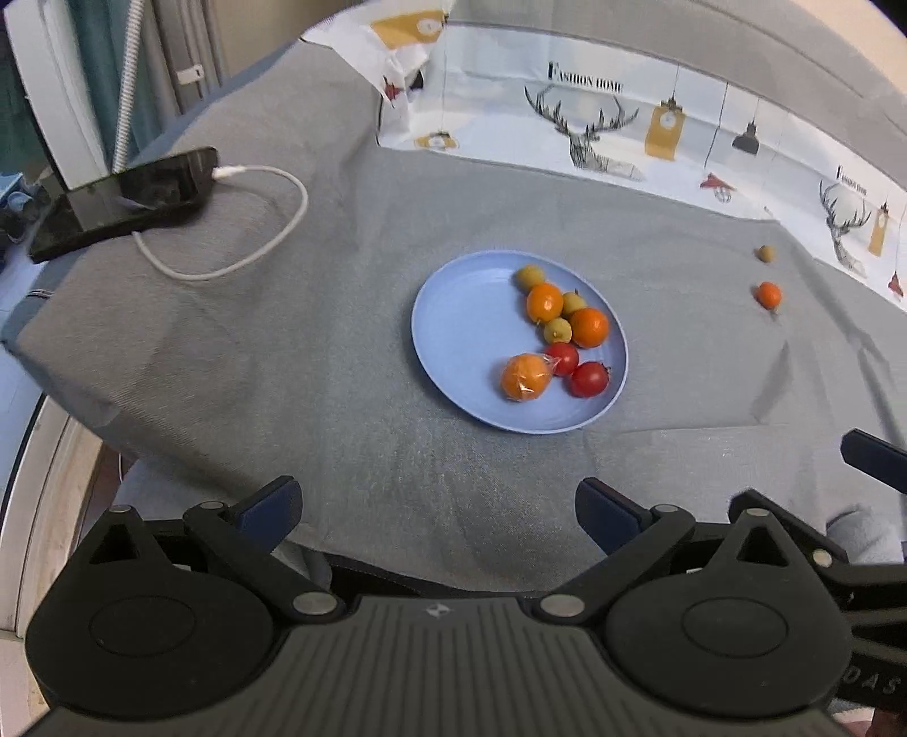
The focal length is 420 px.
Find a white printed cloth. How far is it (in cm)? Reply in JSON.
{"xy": [596, 131], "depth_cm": 58.7}
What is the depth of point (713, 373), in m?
0.38
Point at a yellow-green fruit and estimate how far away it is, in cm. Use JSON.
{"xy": [530, 276], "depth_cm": 39.5}
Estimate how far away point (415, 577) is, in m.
0.28
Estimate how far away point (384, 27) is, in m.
0.44
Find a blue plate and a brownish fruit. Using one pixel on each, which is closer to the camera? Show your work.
Blue plate: at (465, 341), depth ≈ 37.0 cm
Brownish fruit: at (767, 254), depth ≈ 47.6 cm
Compare the depths: 37.0 < 47.6
Closer: blue plate
